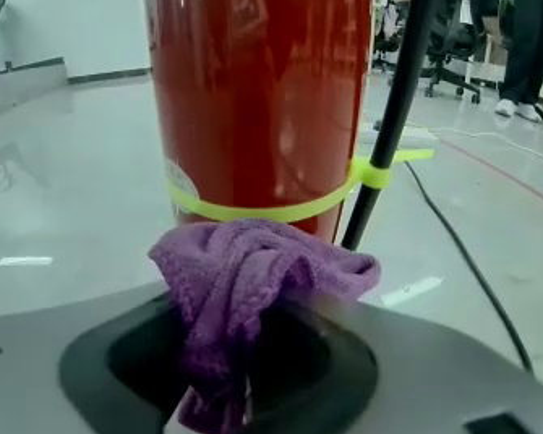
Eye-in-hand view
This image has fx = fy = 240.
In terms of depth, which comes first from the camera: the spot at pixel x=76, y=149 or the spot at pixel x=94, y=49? The spot at pixel x=76, y=149
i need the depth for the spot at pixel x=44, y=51 ~168 cm
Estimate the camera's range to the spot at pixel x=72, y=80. ~202 cm
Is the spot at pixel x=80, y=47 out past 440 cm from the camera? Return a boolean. False
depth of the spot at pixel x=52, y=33 ~159 cm
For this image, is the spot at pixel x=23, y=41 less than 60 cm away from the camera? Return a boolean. False
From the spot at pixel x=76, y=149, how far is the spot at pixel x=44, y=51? ~293 cm
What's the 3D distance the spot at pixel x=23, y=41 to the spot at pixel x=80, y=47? ~82 cm
